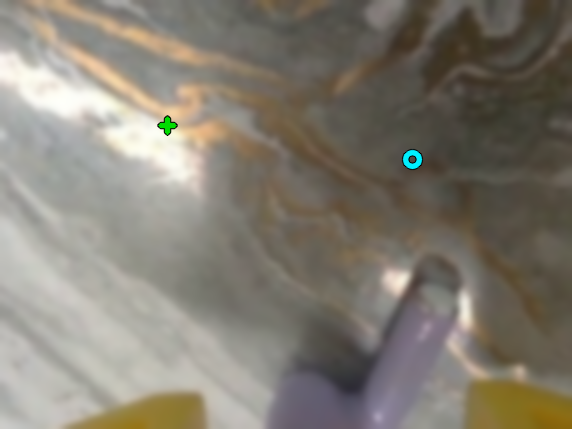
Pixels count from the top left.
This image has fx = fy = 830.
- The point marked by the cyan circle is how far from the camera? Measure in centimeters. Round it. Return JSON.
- {"value_cm": 9}
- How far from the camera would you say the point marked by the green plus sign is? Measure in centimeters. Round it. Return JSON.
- {"value_cm": 10}
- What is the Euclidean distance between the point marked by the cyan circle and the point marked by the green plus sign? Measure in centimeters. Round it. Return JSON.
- {"value_cm": 3}
